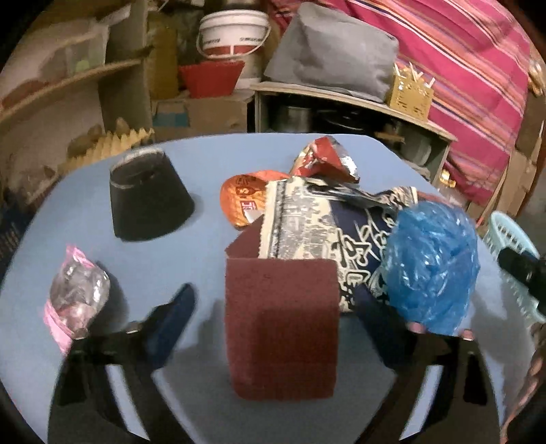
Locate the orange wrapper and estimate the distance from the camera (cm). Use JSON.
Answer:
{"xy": [240, 200], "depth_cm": 20.2}

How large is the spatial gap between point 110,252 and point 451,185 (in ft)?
4.123

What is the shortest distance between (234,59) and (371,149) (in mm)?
662

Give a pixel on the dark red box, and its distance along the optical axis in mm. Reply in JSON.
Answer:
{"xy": [281, 328], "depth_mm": 95}

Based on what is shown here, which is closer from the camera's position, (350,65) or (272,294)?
(272,294)

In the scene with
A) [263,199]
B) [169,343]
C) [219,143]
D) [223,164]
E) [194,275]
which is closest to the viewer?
[169,343]

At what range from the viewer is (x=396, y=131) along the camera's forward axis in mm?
718

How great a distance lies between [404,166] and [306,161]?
0.215 meters

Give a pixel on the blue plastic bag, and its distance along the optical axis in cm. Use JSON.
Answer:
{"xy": [433, 266], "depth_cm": 8.3}

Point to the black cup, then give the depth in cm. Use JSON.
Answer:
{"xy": [148, 195], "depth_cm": 14.9}

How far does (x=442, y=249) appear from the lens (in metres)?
0.086

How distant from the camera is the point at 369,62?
1.640 ft

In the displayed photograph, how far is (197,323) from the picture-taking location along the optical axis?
0.124 meters

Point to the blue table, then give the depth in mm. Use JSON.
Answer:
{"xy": [170, 253], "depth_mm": 165}

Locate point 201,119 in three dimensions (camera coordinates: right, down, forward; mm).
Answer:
(-217, -318, 555)

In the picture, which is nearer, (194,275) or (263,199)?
(194,275)

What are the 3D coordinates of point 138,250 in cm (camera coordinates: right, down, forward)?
(-12.3, 2.4, 16.3)

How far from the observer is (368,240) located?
0.396 ft

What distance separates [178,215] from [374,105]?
0.637 m

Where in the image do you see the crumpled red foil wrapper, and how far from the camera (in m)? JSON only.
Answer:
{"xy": [324, 159], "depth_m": 0.216}

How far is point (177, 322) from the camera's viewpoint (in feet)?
0.263

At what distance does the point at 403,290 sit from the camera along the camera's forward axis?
0.084 metres

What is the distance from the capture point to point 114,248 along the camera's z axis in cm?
16.0
